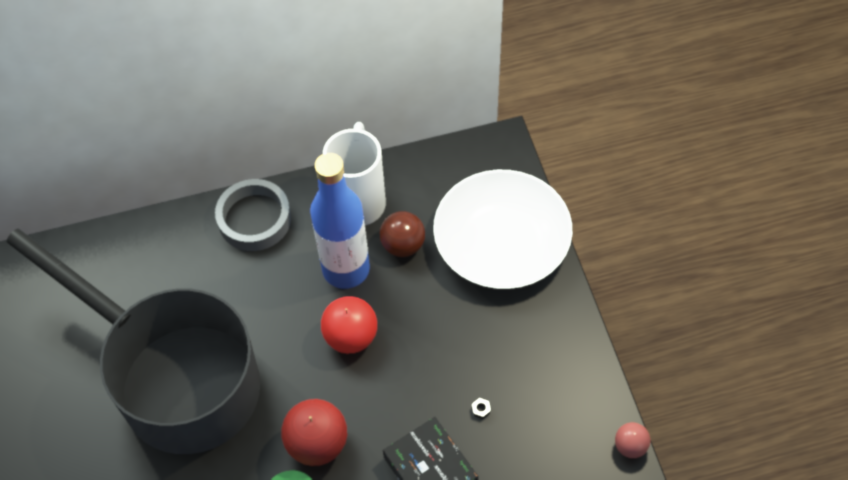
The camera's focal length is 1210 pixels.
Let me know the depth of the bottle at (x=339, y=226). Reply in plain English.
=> The distance from the camera to the bottle at (x=339, y=226) is 1.39 m.
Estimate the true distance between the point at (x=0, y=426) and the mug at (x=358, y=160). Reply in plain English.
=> The distance from the point at (x=0, y=426) to the mug at (x=358, y=160) is 0.54 m.
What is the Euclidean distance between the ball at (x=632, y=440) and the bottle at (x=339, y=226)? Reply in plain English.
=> The distance from the ball at (x=632, y=440) to the bottle at (x=339, y=226) is 0.41 m.
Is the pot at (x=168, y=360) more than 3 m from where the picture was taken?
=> Nope.
